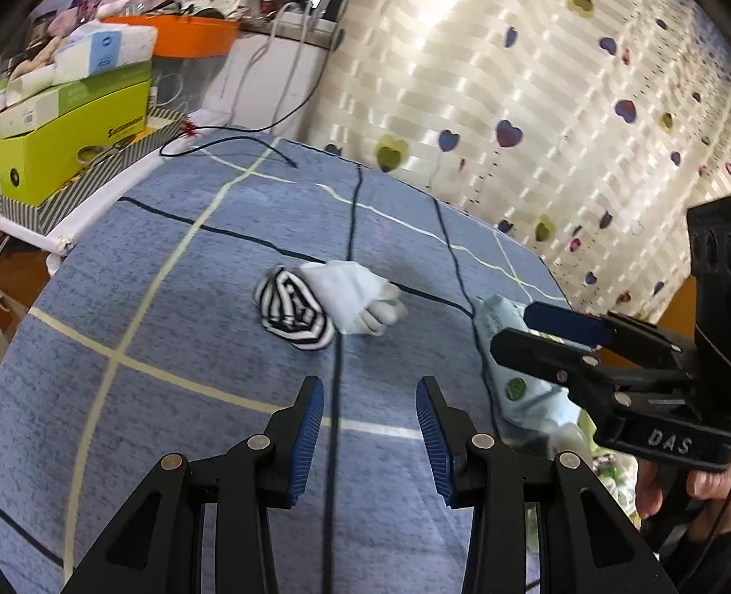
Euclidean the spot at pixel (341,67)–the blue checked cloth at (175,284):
43.2cm
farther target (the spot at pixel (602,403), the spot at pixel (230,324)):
the spot at pixel (230,324)
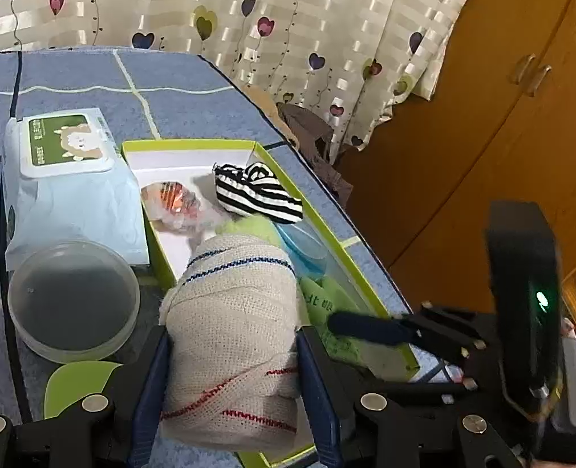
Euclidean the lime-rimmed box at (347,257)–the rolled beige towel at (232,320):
21.2cm
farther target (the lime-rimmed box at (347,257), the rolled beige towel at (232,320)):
the lime-rimmed box
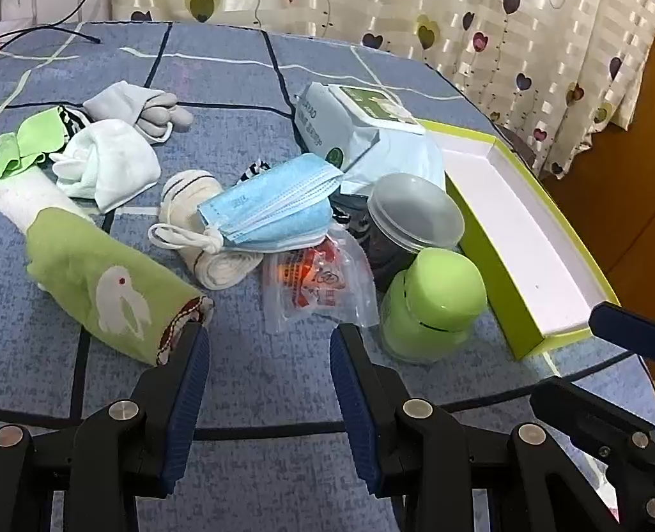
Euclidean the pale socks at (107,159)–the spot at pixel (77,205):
4.3cm
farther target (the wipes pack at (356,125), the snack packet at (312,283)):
the wipes pack
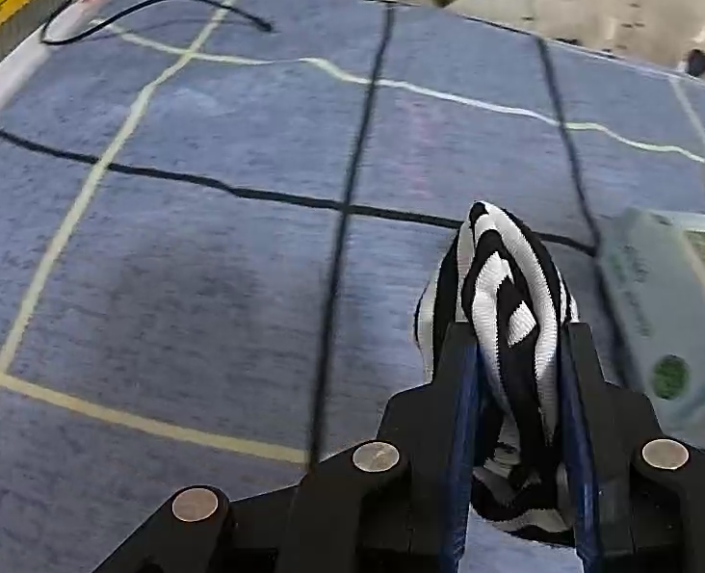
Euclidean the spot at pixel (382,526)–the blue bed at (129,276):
26.6cm
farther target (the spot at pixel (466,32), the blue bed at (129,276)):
the spot at pixel (466,32)
